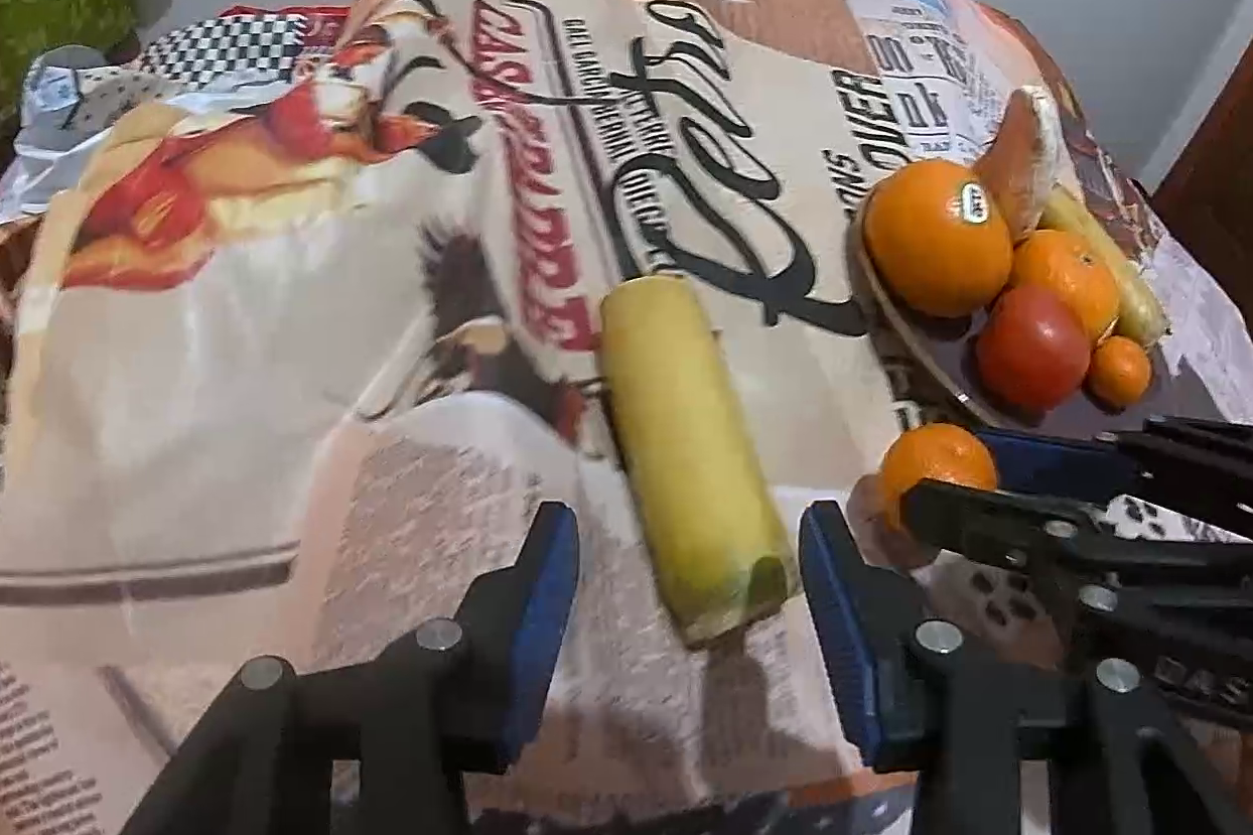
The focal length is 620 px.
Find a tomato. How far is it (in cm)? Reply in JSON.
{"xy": [1034, 340], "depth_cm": 20.7}
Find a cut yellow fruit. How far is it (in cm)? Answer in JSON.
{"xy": [716, 536], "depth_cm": 14.9}
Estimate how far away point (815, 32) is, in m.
0.433
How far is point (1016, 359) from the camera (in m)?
0.211
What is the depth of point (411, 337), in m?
0.191
